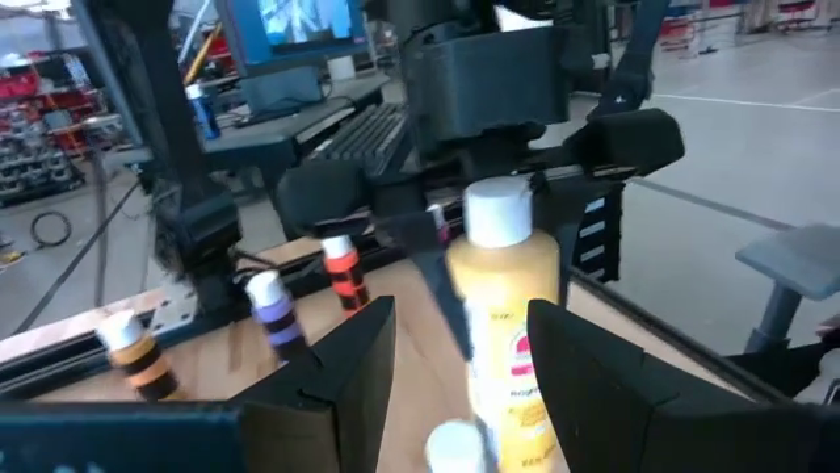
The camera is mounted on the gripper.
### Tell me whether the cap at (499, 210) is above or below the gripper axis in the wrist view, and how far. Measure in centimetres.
0.8 up

